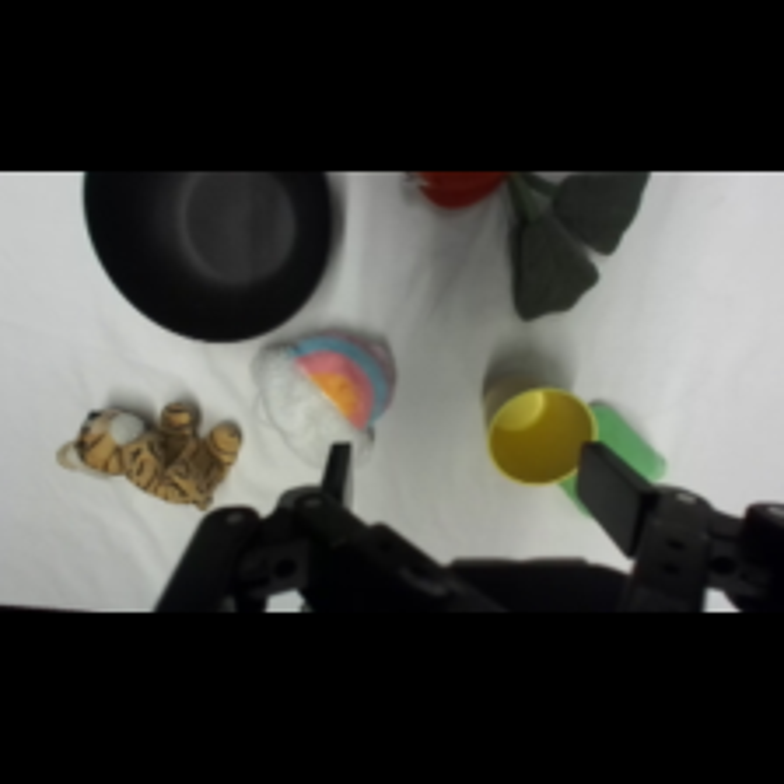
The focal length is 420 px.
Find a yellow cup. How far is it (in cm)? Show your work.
Position in the image: (537, 439)
Edges: (491, 437), (596, 437)
Apparent size = 596 - 491 = 105 px
Real size ≈ 8.7 cm
Depth = focal length × real size / apparent size = 420 × 8.7 / 105 = 34.8 cm
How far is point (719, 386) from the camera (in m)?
0.379
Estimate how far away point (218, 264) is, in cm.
35.9
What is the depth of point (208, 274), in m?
0.360
